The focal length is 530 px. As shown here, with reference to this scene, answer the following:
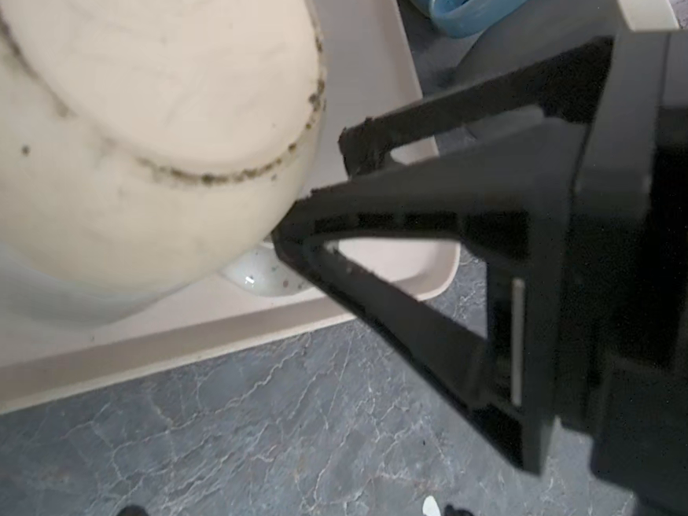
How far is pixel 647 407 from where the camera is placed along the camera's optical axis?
80mm

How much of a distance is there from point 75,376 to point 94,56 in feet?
0.349

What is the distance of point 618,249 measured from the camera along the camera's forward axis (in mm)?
76

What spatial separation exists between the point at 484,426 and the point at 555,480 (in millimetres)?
220

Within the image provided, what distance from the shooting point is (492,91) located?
13.9 cm

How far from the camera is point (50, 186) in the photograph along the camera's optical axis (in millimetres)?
74

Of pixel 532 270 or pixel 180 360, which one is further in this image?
pixel 180 360

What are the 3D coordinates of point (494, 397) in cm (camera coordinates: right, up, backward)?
(3.0, -2.6, -11.1)

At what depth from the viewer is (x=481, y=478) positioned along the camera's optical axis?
10.37 inches

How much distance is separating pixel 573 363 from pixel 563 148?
0.108 feet

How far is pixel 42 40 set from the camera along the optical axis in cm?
7.2

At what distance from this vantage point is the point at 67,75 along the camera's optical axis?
73 millimetres

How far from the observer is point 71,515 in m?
0.147

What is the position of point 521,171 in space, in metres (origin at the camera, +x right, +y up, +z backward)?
(0.029, 0.013, -0.088)

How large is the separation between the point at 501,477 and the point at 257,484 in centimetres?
14.0

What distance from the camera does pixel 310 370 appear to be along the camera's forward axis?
212 mm

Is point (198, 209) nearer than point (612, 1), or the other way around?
point (198, 209)

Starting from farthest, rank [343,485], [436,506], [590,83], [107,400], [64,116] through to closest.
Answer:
[436,506] → [343,485] → [107,400] → [590,83] → [64,116]

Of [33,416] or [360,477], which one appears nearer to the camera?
[33,416]

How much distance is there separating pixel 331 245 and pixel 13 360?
95 millimetres

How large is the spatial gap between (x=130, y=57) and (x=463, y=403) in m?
0.092

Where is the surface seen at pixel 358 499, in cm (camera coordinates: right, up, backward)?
(0.5, -8.9, -21.4)

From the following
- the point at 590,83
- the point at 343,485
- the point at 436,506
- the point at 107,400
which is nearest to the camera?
the point at 590,83
